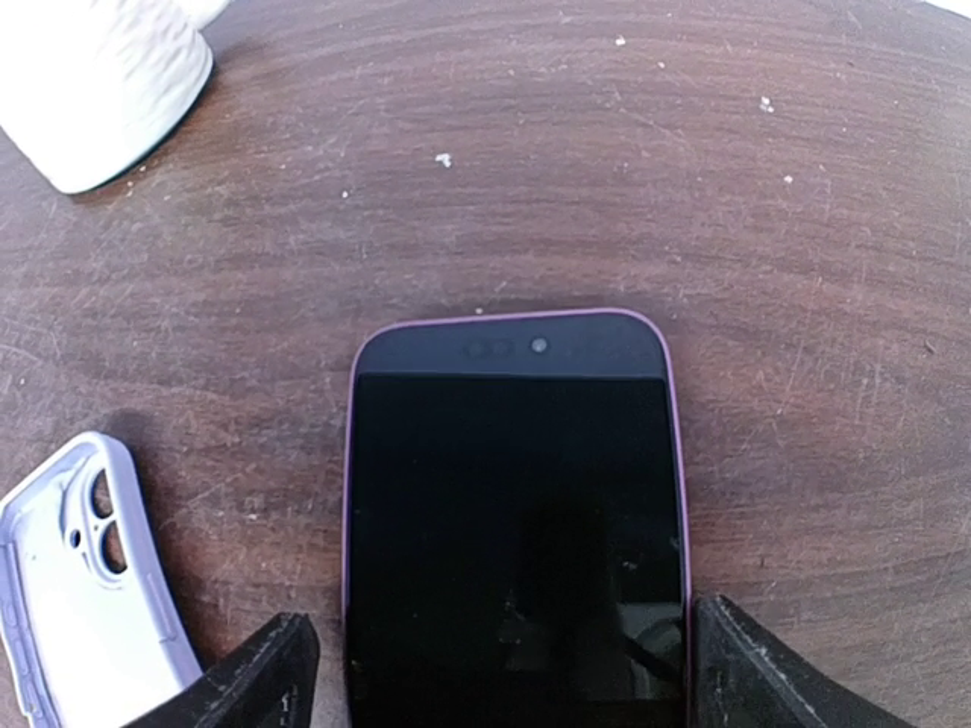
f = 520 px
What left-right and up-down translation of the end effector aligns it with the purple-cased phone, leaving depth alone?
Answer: Right 0.7 inches, up 2.0 inches.
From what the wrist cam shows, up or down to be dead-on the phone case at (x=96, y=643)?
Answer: Down.
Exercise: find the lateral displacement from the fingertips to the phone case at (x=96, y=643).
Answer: Left 4.5 inches.
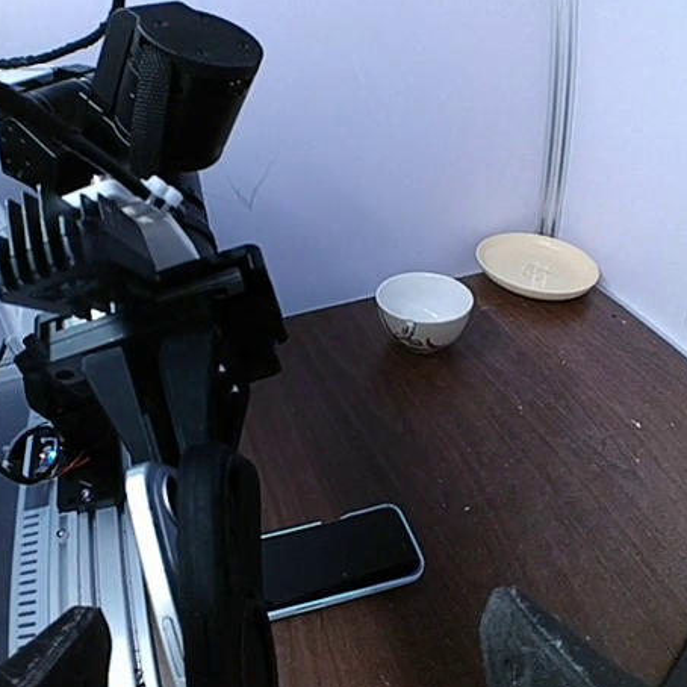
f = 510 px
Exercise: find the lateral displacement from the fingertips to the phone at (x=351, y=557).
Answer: Right 1.9 inches.
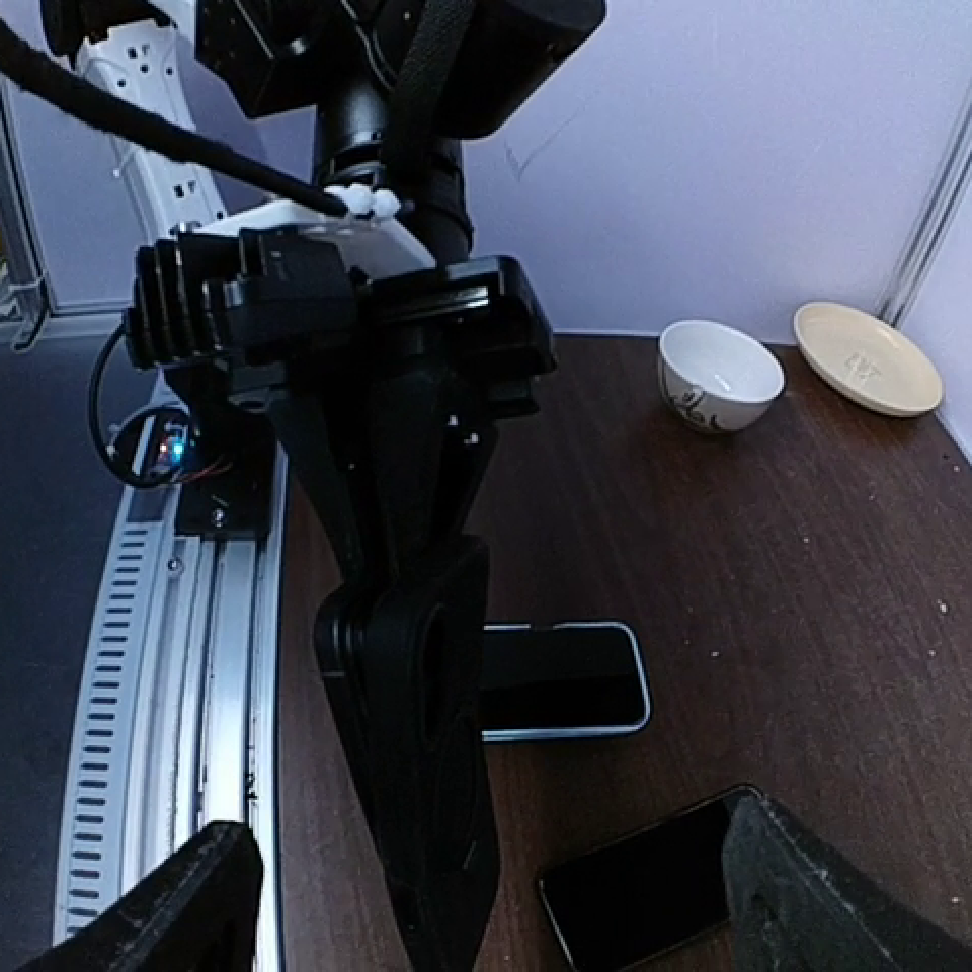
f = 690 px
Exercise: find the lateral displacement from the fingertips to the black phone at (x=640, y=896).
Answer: Right 3.3 inches.
